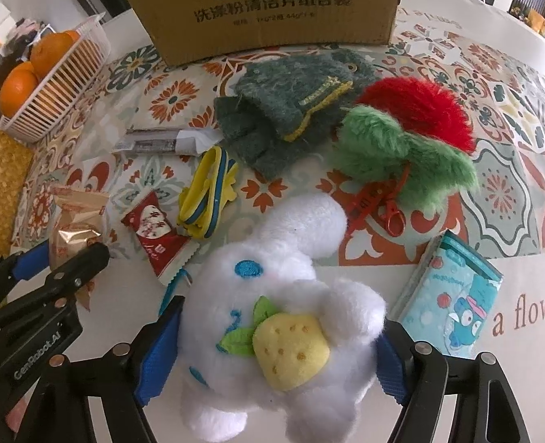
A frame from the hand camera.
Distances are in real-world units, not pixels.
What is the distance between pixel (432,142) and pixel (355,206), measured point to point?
I get 0.066 m.
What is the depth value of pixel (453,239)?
0.109 m.
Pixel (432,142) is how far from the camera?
0.093 m or so.
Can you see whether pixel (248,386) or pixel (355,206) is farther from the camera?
Farther: pixel (355,206)
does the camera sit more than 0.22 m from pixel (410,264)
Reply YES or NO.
NO
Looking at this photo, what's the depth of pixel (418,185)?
That's 0.117 m.
